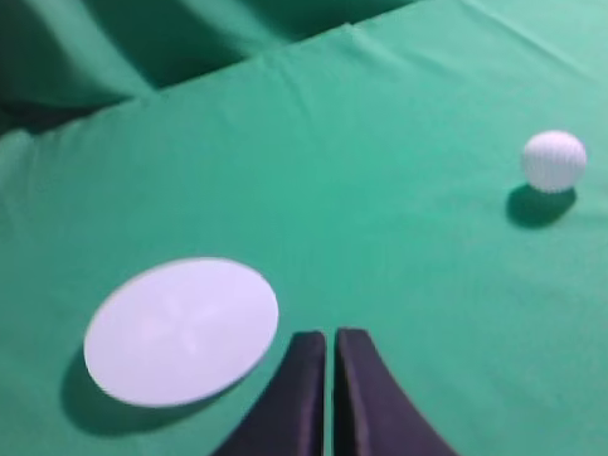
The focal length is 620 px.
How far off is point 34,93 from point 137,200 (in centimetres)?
25.8

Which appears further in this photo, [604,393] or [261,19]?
[261,19]

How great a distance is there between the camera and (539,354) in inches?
12.38

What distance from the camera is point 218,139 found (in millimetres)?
586

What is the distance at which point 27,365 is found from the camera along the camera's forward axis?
1.338 feet

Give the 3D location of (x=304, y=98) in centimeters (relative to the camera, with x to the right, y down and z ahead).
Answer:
(0.0, -12.7, 60.5)

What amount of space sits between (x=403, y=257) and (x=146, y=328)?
0.550 feet

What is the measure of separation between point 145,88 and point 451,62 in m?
0.359

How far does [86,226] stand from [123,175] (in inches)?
2.83

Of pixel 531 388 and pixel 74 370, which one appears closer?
pixel 531 388

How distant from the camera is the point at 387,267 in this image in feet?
1.286

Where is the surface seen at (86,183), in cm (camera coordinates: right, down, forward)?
(-20.2, -4.2, 58.3)

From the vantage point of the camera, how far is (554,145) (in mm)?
383

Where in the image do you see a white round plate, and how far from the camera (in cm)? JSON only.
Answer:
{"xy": [180, 330], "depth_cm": 38.7}

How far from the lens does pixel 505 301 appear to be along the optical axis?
0.346 metres

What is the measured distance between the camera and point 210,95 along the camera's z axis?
0.669 m

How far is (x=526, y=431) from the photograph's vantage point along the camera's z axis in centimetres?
28.6

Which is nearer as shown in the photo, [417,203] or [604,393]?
[604,393]
